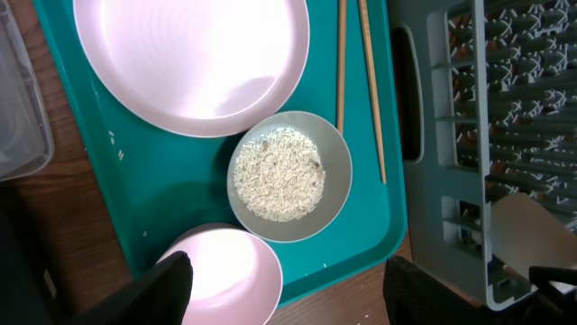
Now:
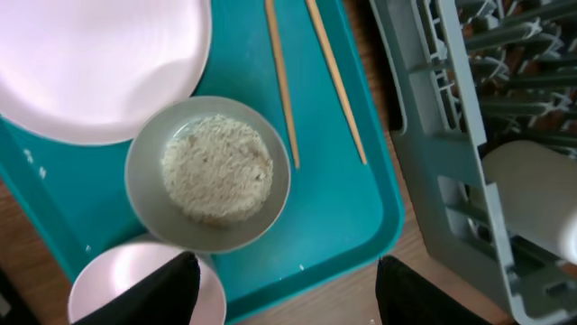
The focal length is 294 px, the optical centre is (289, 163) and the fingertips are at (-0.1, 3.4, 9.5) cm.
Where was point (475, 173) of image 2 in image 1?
[479, 195]
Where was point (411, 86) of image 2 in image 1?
[435, 129]
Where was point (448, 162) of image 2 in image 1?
[455, 186]
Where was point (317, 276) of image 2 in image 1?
[338, 273]
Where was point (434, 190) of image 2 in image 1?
[436, 206]
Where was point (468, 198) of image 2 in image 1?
[462, 215]
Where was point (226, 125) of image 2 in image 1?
[294, 136]
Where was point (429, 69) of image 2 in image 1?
[452, 120]
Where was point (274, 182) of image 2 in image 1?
[325, 188]
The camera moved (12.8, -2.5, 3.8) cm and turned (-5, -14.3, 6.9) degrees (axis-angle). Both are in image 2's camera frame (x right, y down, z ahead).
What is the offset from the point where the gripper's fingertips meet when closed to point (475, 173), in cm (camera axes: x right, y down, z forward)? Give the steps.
Match in image 1: (479, 195)
Lens distortion: small
Without the rotation = (479, 195) rotated by (5, 14.3, -6.9) degrees = (607, 140)
Parallax in x = 607 - 475 = 132 px
Pixels from centre = 607 - 289 = 318 px
Depth = (focal length * move right - pixels from centre * move ahead) / parallax = (294 * 12.8 - 318 * 3.8) / 132 = (3763.2 - 1208.4) / 132 = 2554.8 / 132 = 19.4 cm
Right of the camera = (x - centre x) * depth / focal length = (475 - 289) * 19.4 / 294 = 12.3 cm
Down from the camera = (y - centre y) * depth / focal length = (173 - 163) * 19.4 / 294 = 0.7 cm
Offset = (right, down, depth) - fingertips = (12.3, 0.7, 19.4) - (-0.1, 3.4, 9.5) = (12.4, -2.7, 9.9) cm
Between the fingers? no
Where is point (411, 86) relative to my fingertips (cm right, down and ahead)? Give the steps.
Match in image 1: (435, 129)
Lens distortion: small
Without the rotation = (435, 129) rotated by (5, 14.3, -6.9) degrees = (538, 68)
Parallax in x = 538 - 411 = 127 px
Pixels from centre = 538 - 289 = 249 px
Depth = (focal length * move right - pixels from centre * move ahead) / parallax = (294 * 12.8 - 249 * 3.8) / 127 = (3763.2 - 946.2) / 127 = 2817 / 127 = 22.2 cm
Right of the camera = (x - centre x) * depth / focal length = (411 - 289) * 22.2 / 294 = 9.2 cm
Down from the camera = (y - centre y) * depth / focal length = (86 - 163) * 22.2 / 294 = -5.8 cm
Offset = (right, down, depth) - fingertips = (9.2, -5.8, 22.2) - (-0.1, 3.4, 9.5) = (9.3, -9.2, 12.7) cm
Between the fingers? no
